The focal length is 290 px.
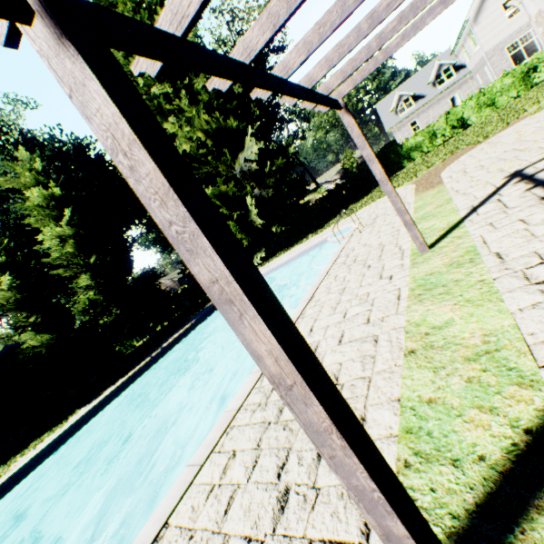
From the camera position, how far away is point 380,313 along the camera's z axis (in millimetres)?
4192

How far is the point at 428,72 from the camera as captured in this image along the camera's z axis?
39.4 m

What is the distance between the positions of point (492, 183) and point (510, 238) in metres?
3.45

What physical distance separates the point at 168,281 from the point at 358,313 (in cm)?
6786

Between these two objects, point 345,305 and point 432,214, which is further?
point 432,214

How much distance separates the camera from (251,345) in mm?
1159

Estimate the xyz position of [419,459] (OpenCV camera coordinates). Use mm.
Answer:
(1011, 1292, 1994)

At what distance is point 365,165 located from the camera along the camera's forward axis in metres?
63.6

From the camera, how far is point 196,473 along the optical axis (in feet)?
10.9

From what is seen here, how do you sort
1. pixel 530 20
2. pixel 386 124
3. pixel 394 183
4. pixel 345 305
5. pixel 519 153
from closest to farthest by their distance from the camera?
pixel 345 305, pixel 530 20, pixel 519 153, pixel 394 183, pixel 386 124

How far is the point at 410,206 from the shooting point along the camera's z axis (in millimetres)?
9547

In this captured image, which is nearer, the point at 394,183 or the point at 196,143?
the point at 394,183

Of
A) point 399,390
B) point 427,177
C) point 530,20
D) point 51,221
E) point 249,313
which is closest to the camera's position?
point 249,313

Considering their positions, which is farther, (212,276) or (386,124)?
(386,124)

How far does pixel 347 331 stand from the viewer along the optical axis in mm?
4313

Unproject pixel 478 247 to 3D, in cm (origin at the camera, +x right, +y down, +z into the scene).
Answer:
(299, -35, 423)

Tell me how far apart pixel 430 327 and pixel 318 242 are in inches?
508

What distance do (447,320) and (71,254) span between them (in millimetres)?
24571

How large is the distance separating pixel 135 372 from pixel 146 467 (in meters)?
4.10

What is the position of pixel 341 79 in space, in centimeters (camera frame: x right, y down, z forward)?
(98, -271, 411)

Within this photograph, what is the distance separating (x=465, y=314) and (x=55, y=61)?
366cm

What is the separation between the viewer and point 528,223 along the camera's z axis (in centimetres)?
399

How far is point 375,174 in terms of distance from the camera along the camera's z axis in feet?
16.7
